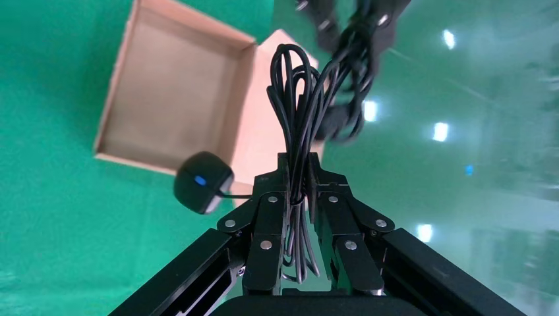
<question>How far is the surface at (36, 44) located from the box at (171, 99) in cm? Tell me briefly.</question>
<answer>Estimated: 17.5cm.</answer>
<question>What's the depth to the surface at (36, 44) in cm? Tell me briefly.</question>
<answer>Looks like 36.9cm.</answer>
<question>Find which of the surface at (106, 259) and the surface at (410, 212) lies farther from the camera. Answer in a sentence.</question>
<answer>My answer is the surface at (410, 212).</answer>
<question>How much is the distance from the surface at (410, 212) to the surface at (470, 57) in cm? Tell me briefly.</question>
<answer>Looks like 57.7cm.</answer>
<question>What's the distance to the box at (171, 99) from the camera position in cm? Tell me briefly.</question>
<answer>About 45.1cm.</answer>
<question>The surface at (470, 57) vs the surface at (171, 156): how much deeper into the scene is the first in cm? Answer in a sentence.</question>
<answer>That's about 49.1cm.</answer>
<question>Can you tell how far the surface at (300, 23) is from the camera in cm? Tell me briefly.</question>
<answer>About 57.3cm from the camera.</answer>
